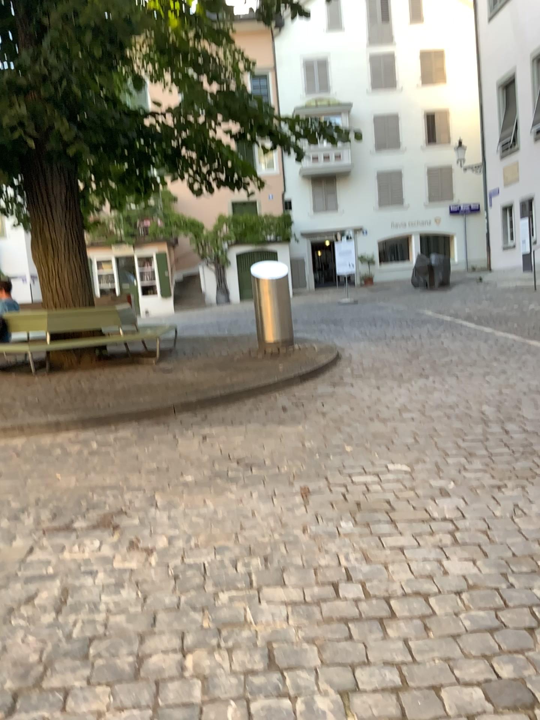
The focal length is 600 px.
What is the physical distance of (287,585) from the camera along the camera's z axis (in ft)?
7.68

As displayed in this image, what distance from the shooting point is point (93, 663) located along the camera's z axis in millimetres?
1929

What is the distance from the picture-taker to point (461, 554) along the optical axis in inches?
99.3

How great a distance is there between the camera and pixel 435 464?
3.54 meters

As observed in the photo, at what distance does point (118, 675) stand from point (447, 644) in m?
1.07

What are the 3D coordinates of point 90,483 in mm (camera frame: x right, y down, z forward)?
(-1017, 749, 3410)

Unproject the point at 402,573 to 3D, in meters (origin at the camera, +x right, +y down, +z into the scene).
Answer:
(0.53, 0.88, 2.39)

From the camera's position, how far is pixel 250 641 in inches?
79.7

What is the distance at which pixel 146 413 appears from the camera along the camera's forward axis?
4.73m

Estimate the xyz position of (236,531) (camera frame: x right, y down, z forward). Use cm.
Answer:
(-15, 83, 278)

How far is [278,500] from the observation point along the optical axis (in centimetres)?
310

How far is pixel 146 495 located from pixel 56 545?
0.60 metres

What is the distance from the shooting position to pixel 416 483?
3.26 meters

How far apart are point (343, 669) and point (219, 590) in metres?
0.61

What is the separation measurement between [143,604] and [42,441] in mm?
2276

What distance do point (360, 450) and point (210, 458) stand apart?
0.95m

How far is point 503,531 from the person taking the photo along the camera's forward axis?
271 cm
